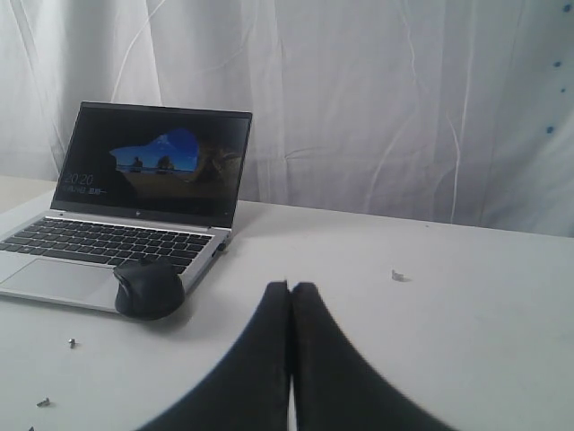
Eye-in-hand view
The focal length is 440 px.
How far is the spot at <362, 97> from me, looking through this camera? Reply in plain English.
The camera is 77.9 centimeters from the spot at <362, 97>.
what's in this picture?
an open laptop with a black rounded mouse resting on its edge, on a pale table in front of a creased white curtain, with a dark pointed shape at the bottom of the view.
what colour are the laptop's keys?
black
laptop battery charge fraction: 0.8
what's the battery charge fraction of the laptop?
the laptop's battery charge fraction is 0.8.
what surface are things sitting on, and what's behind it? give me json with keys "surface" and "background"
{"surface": "pale white table", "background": "creased white curtain"}
